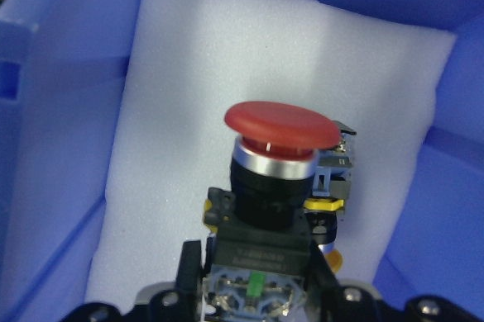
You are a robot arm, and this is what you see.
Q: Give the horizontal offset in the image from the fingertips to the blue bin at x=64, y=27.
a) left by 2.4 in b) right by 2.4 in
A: a
